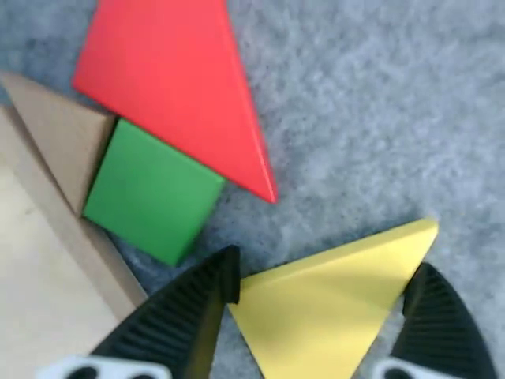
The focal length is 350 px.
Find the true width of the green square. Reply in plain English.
0.035 m or so.
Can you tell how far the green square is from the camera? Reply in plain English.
Around 0.106 m.
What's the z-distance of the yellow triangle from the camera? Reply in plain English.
Around 0.112 m.
